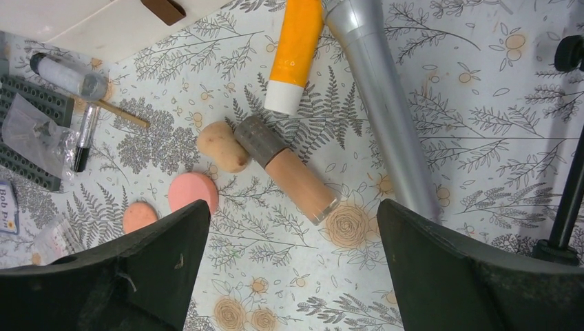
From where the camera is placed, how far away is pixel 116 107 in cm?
35.9

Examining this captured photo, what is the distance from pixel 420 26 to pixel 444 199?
0.15m

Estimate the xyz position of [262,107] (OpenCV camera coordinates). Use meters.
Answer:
(-0.032, -0.062, 0.301)

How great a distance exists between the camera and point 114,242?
0.302 ft

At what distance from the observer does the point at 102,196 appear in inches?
14.94

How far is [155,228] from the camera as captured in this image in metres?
0.10

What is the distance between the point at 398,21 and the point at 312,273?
0.25 m

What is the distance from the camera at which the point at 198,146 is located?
290 mm

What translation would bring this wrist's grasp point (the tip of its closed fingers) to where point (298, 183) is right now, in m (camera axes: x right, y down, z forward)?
(0.004, -0.005, 0.115)

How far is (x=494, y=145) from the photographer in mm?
240

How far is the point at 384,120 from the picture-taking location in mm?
235

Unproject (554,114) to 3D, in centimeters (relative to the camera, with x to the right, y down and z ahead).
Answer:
(19.9, -4.2, 22.6)

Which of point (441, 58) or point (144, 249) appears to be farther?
point (441, 58)

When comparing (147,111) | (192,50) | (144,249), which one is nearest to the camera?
(144,249)

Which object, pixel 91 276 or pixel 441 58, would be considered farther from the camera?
pixel 441 58

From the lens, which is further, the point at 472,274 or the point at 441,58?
the point at 441,58

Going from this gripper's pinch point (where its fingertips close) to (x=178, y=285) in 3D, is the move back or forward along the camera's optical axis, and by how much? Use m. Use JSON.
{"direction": "back", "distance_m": 0.039}

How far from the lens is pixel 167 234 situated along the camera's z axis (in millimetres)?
101

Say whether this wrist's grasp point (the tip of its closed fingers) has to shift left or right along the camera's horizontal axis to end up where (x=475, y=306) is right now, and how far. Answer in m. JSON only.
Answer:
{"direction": "right", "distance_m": 0.043}

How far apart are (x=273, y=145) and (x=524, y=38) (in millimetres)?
217

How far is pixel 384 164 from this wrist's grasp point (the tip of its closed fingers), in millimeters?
126

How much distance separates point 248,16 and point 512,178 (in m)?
0.28

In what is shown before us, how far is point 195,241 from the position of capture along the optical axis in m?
0.13

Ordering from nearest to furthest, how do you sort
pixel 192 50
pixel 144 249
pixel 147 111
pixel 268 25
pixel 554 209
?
1. pixel 144 249
2. pixel 554 209
3. pixel 268 25
4. pixel 192 50
5. pixel 147 111

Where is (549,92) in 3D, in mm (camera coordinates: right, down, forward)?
(195, -58, 226)

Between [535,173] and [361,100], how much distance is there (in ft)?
0.48

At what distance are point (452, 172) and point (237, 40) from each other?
240 millimetres
